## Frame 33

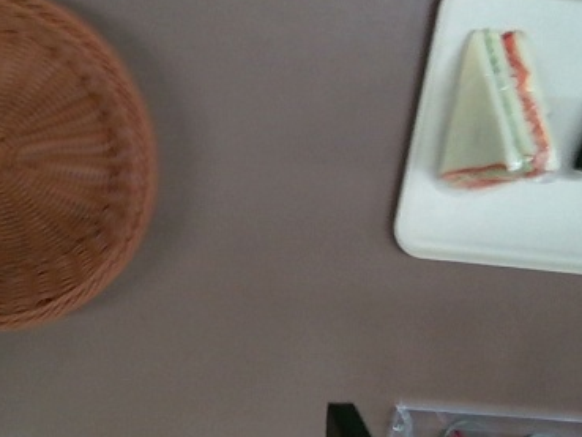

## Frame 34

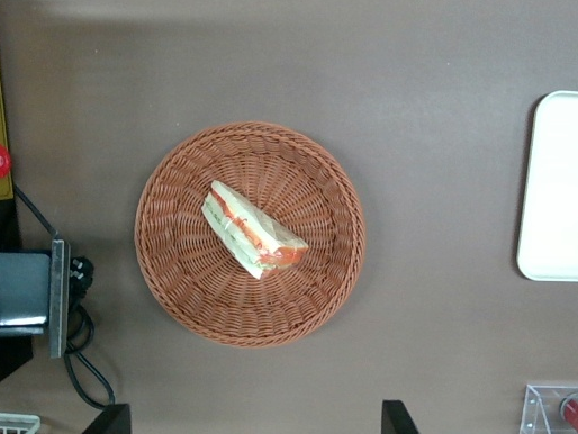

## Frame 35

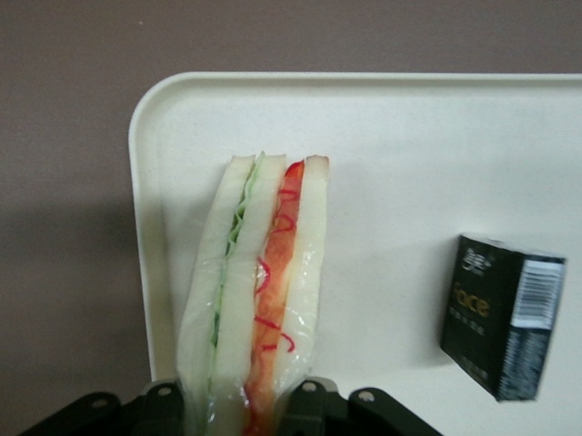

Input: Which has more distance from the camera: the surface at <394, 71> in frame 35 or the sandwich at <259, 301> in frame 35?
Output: I'd go with the surface at <394, 71> in frame 35.
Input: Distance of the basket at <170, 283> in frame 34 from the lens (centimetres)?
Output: About 59.3 centimeters.
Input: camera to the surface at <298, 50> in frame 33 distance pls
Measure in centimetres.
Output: Somewhere near 53.8 centimeters.
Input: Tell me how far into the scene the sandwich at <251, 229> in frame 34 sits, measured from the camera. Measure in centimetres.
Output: The sandwich at <251, 229> in frame 34 sits about 53.7 centimeters away.
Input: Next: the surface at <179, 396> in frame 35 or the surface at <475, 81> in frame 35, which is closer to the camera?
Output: The surface at <179, 396> in frame 35 is closer.
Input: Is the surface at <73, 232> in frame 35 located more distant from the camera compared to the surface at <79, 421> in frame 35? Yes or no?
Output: Yes
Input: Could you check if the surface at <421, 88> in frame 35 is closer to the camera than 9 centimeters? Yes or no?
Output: No
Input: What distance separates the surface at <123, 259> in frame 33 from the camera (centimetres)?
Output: 51.6 centimeters.
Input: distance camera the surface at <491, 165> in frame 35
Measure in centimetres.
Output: Approximately 21.0 centimeters.
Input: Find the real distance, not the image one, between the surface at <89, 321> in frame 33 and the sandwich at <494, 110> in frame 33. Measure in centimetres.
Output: Close to 42.1 centimeters.
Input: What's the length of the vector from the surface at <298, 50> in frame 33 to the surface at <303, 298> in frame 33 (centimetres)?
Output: Somewhere around 23.8 centimeters.
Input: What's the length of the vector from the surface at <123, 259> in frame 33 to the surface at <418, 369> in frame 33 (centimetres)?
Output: approx 32.7 centimeters
